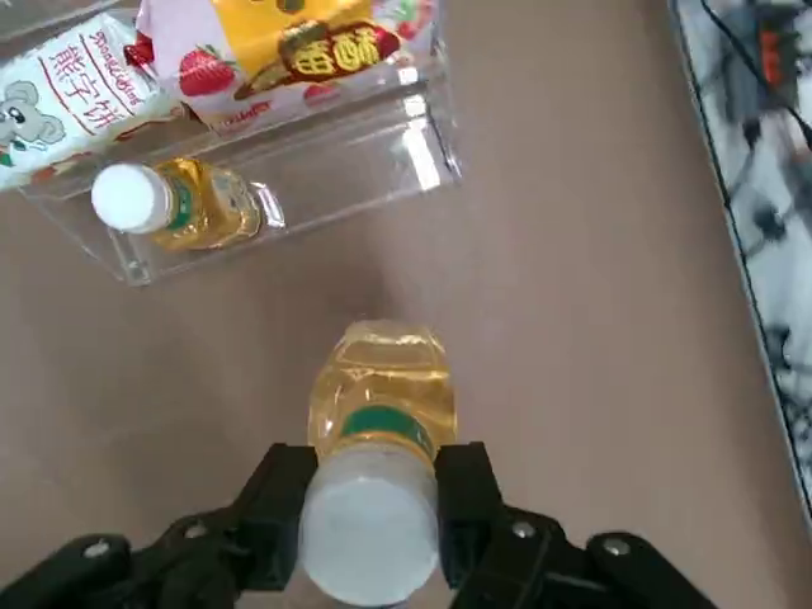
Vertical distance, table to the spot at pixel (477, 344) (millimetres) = 0
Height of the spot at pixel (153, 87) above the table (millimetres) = 167
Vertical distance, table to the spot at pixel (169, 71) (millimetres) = 179
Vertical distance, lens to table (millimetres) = 459
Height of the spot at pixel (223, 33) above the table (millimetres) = 179
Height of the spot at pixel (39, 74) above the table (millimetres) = 169
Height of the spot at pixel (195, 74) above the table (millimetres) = 175
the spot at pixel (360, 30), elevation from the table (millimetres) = 155
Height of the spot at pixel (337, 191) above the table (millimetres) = 0
